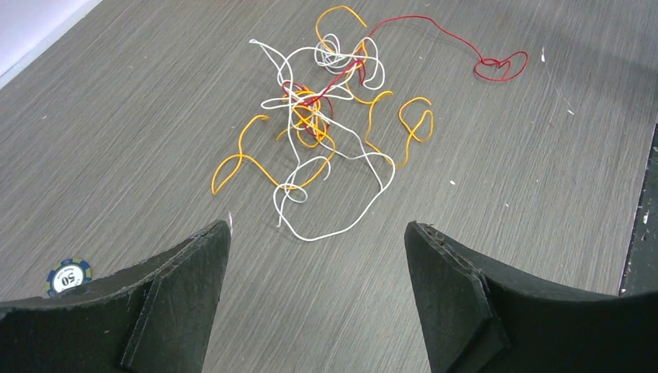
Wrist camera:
Input: How far left/right must the TCP travel to sit in line with the small curl at <501, 65>?
Output: Best guess: 22.7 centimetres right.
Input: How far away does the small curl at <501, 65> sit from the point where this was shot?
Output: It's about 42.9 centimetres away.
